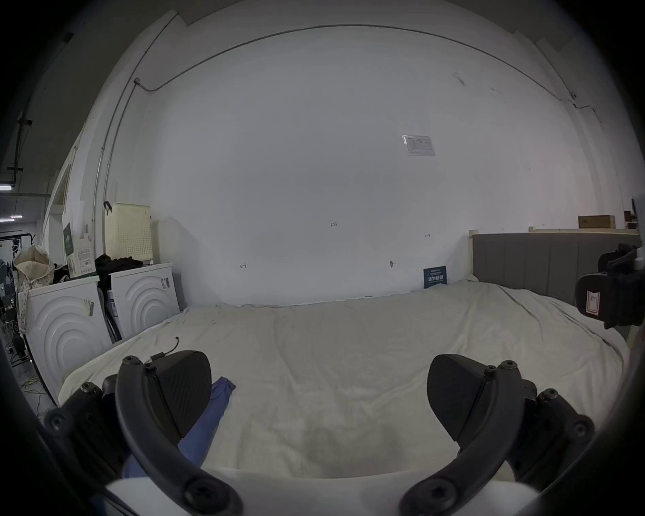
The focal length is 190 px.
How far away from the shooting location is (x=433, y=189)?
1.116 meters

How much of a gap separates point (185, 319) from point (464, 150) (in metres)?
2.193

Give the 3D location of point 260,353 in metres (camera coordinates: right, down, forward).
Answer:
(-0.203, 0.314, 0.566)

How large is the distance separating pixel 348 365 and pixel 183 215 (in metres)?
1.561

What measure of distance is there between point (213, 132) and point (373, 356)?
1807 millimetres

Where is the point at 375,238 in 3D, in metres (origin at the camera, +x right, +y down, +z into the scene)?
(0.332, -0.122, 1.174)

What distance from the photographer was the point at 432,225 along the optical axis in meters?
1.136

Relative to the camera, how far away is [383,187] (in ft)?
3.750

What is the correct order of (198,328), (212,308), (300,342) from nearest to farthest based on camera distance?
(300,342)
(198,328)
(212,308)

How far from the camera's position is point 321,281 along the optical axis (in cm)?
121.8

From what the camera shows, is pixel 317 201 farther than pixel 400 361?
Yes

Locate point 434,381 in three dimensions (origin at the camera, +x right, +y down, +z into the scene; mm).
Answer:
(53, 59, 70)

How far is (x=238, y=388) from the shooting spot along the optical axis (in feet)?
1.286

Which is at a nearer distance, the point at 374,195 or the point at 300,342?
the point at 300,342

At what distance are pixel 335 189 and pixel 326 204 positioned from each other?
0.370 feet

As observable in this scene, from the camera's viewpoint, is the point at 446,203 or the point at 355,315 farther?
the point at 446,203

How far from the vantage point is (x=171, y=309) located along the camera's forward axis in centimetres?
110.9

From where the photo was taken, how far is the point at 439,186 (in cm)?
111.0

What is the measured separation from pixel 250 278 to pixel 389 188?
109.1 centimetres

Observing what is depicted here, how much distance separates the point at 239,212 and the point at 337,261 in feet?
2.430

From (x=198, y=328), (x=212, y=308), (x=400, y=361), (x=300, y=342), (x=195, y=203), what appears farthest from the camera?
(x=195, y=203)

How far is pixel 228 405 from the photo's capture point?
12.85 inches

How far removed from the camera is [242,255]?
1.248 metres
